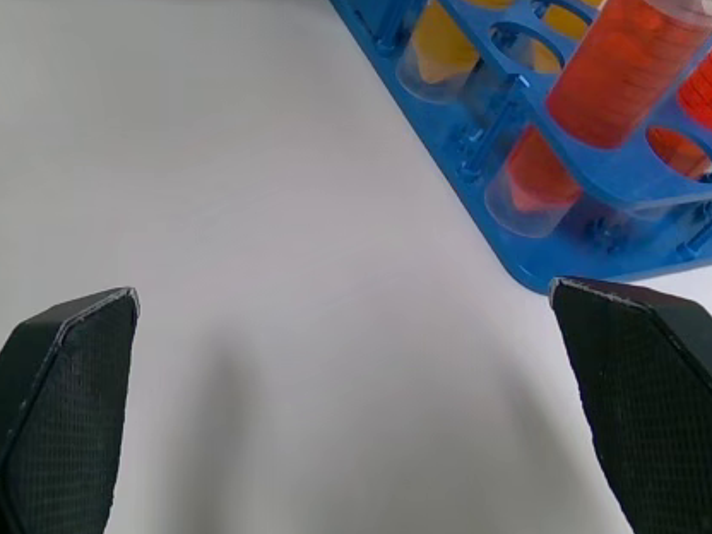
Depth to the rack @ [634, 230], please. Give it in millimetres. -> That's 250 millimetres.
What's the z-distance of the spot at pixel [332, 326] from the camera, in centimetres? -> 18.3 centimetres from the camera.
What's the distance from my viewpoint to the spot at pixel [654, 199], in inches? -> I'd say 8.2 inches.
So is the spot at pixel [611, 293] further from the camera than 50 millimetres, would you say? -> yep
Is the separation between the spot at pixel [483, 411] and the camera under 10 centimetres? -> nope
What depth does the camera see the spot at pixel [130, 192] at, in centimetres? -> 18.6 centimetres, roughly.
